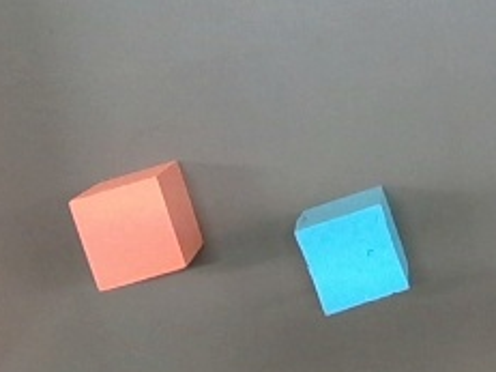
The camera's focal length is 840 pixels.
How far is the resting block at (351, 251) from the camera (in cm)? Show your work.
Physical size ≈ 5.9 cm
Edges: (307, 266), (397, 236)
Size in the image = sqrt((397 - 307)^2 + (266 - 236)^2) = 95 px
Distance = focal length * physical size / size in the image = 840 * 5.9 / 95 = 52.2 cm
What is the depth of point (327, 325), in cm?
59.8
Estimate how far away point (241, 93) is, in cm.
56.9
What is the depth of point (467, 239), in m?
0.587
